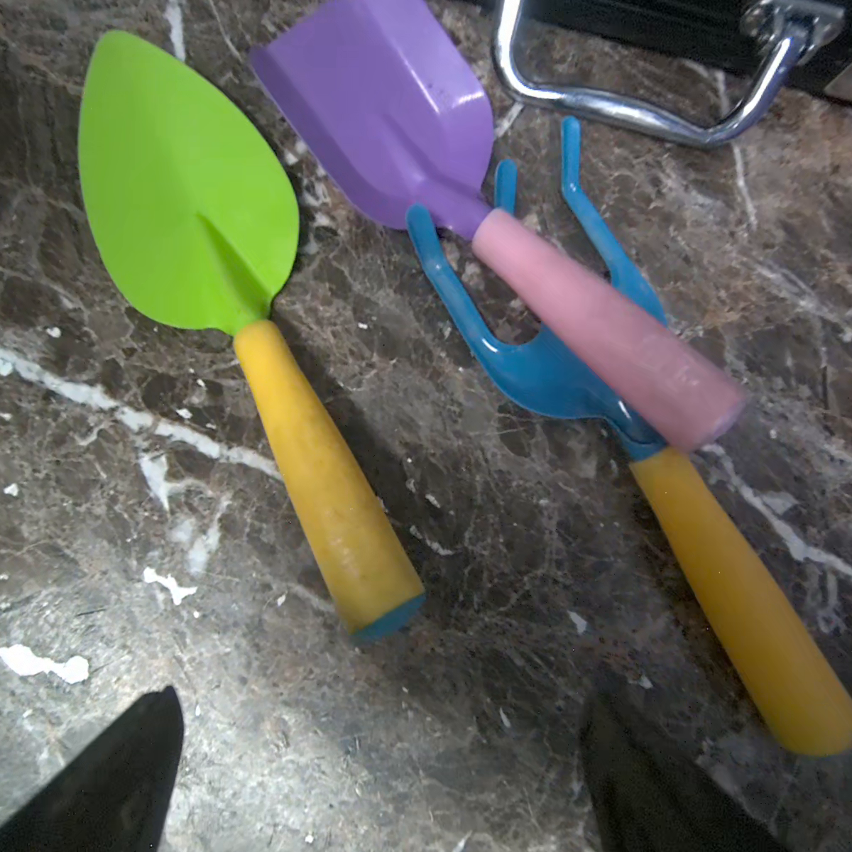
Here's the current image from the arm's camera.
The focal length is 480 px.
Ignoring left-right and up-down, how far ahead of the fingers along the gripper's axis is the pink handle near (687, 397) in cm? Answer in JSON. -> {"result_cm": 7.4}
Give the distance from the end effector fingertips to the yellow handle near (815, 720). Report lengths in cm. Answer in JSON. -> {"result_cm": 14.9}
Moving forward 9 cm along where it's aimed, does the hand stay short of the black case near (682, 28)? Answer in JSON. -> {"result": true}
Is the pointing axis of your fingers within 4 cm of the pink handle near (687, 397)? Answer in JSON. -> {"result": false}
